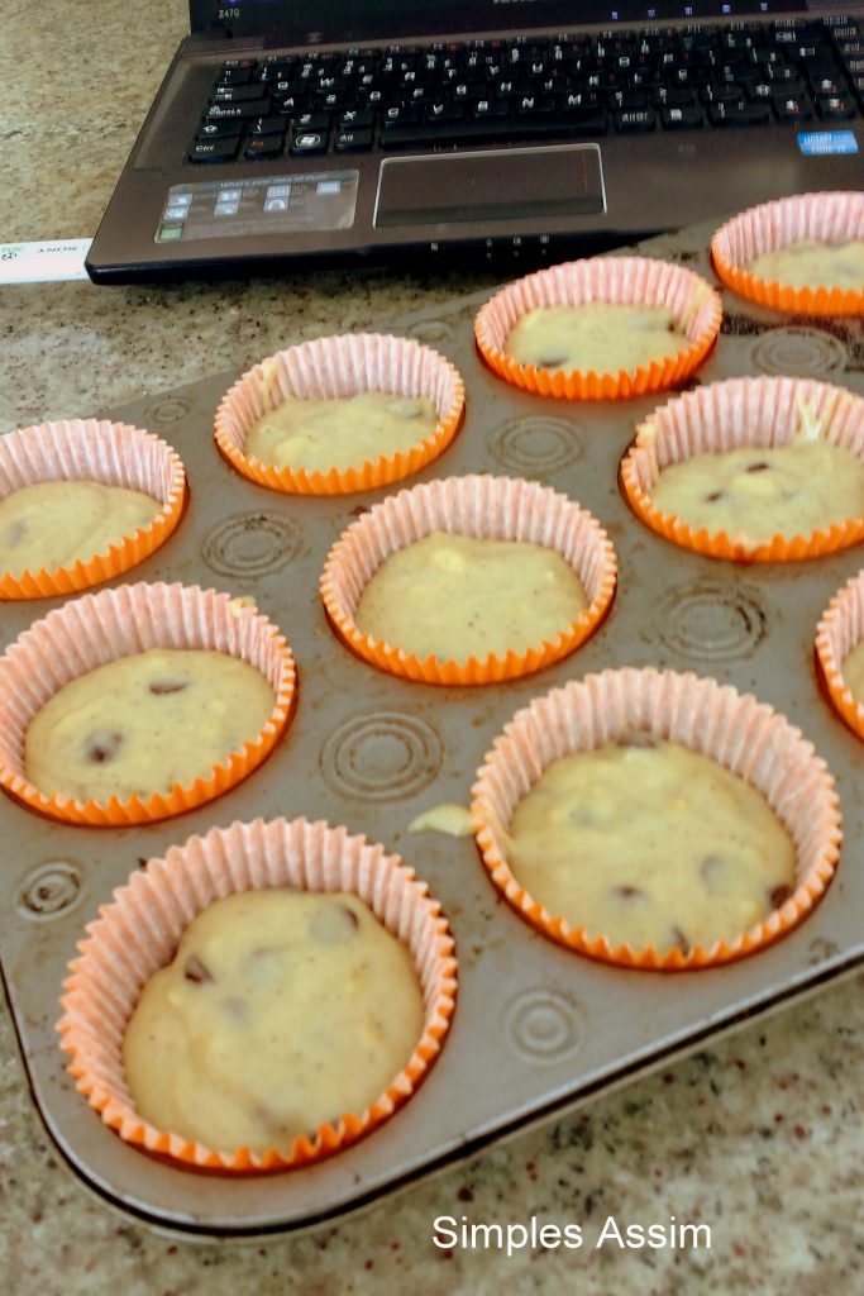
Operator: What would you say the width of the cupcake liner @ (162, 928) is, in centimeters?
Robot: Looks like 7 centimeters.
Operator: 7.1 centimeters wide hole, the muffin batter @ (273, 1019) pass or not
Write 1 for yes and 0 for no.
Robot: 1
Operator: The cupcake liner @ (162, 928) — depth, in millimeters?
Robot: Around 333 millimeters.
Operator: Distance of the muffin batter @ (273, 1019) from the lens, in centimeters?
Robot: It's 32 centimeters away.
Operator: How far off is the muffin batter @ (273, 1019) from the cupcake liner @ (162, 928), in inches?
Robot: Around 1 inch.
